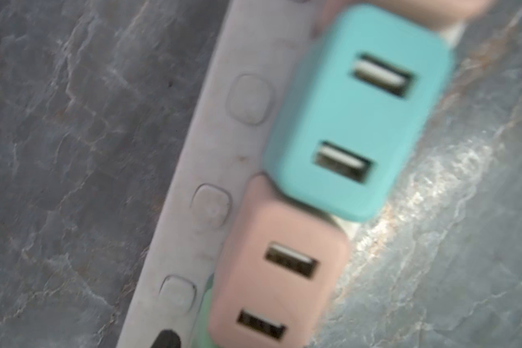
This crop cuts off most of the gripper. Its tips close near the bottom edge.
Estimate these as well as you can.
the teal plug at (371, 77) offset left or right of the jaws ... right by 2.9cm
